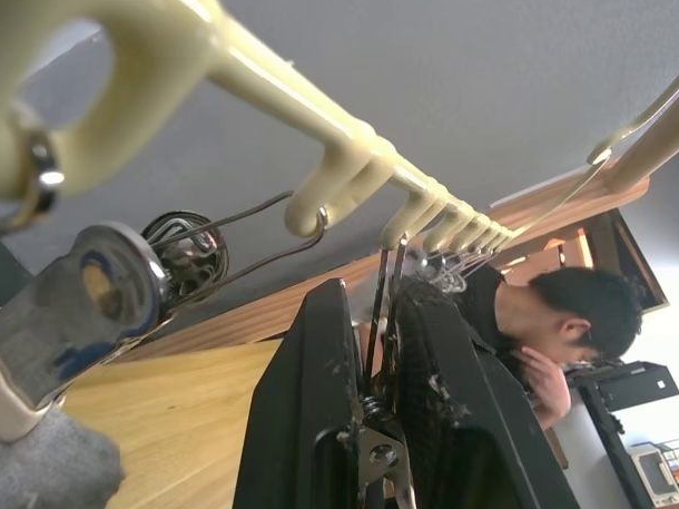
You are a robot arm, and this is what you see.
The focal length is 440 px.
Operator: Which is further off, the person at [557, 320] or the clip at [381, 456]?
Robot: The person.
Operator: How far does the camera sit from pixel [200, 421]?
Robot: 14 in.
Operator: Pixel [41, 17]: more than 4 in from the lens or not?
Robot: No.
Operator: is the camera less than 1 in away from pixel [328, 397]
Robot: No.
